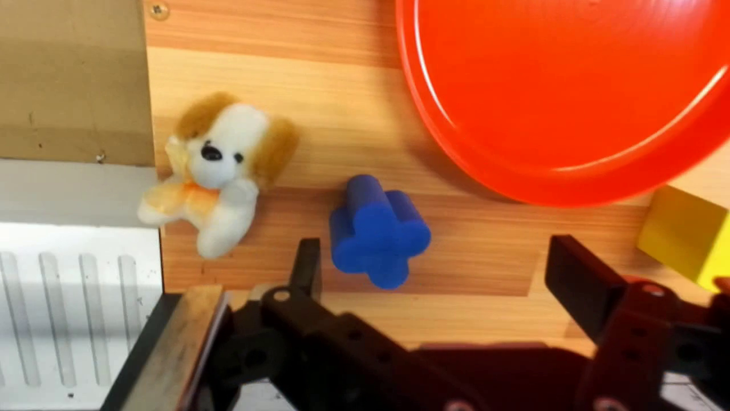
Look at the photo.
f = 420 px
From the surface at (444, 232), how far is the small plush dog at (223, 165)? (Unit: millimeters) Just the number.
118
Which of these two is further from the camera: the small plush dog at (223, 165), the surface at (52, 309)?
surface at (52, 309)
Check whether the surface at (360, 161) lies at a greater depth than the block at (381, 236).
Yes
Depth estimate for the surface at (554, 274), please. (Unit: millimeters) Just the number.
158
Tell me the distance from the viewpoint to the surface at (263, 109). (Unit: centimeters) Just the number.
19.1
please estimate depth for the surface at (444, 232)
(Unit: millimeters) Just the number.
223
